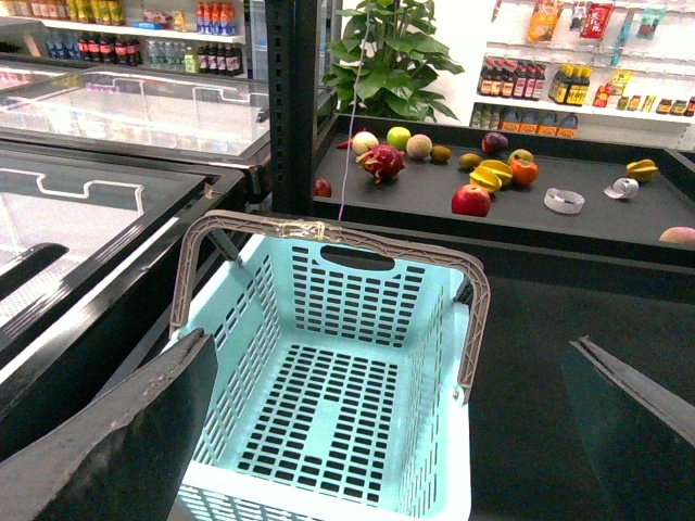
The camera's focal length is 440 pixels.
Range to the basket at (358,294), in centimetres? 65.2 cm
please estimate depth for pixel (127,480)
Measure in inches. 2.7 in
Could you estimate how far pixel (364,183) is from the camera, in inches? 50.1 in
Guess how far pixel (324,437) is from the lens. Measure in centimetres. 55.6 cm
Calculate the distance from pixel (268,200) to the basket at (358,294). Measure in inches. 16.5 in
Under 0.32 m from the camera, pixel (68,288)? Nope
